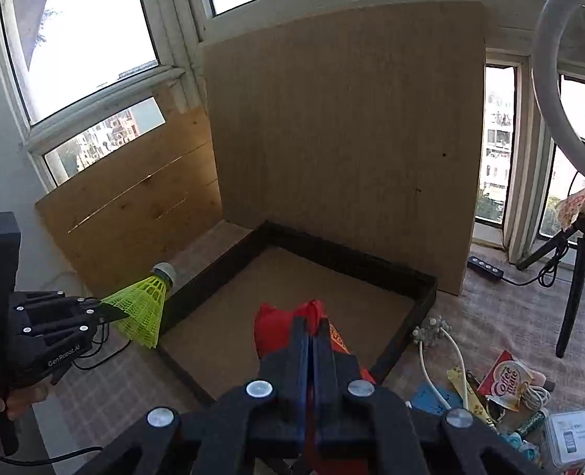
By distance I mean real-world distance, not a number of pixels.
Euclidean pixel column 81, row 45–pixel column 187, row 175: 432 millimeters
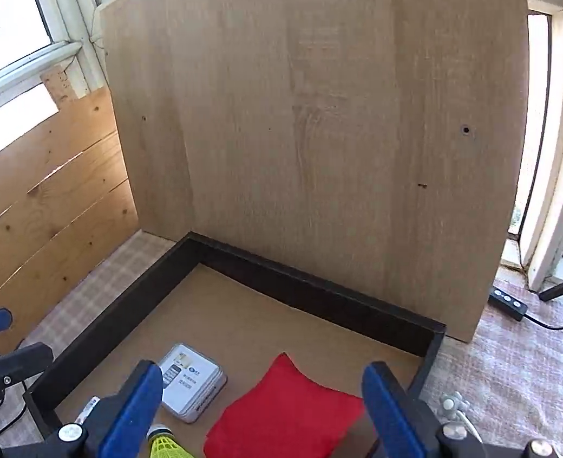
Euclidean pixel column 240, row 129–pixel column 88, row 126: 342 millimeters
